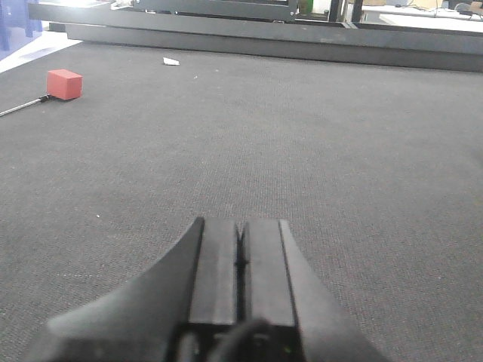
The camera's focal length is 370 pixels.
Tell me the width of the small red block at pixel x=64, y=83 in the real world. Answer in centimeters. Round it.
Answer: 5 cm.
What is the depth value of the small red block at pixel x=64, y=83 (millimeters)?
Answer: 568 mm.
